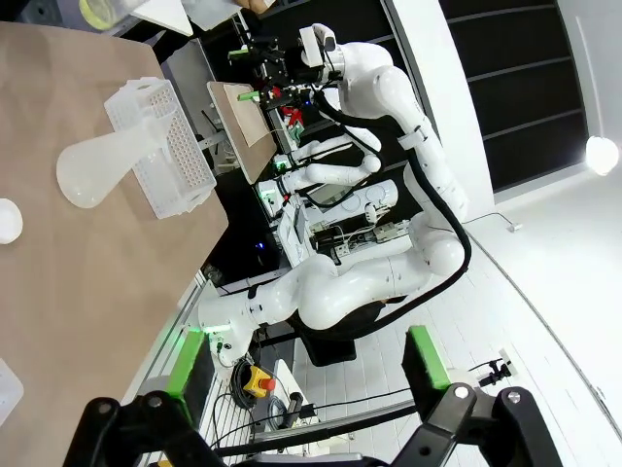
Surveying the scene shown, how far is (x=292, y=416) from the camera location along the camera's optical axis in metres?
1.07

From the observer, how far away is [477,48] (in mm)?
3976

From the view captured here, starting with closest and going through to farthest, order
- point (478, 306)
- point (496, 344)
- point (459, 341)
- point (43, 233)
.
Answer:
point (43, 233) → point (496, 344) → point (459, 341) → point (478, 306)

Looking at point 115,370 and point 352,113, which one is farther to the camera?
point 352,113

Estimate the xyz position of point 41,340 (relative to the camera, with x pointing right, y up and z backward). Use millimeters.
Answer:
(-313, -117, -311)

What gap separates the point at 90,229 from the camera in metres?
0.46

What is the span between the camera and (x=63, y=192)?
414mm

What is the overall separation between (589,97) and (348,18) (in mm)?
3894

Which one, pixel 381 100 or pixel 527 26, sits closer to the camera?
pixel 381 100

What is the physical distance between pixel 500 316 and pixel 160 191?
320.2 centimetres

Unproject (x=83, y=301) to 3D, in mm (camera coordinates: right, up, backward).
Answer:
(-309, -84, -405)

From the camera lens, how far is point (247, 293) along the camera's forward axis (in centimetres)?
93.5

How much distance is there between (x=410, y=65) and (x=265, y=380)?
4629 millimetres

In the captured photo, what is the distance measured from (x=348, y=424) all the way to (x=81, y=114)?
761 millimetres

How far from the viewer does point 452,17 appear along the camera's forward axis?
12.622 ft

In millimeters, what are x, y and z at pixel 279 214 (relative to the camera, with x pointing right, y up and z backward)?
(-194, 157, -2215)

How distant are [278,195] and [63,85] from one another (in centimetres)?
159.8

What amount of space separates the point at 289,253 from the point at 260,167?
57.1 centimetres

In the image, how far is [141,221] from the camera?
1.988 ft

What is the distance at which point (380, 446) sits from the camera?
2225mm

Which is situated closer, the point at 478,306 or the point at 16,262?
the point at 16,262

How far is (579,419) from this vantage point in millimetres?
1650

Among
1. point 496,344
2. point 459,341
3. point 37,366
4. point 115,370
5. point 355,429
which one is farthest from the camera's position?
point 459,341
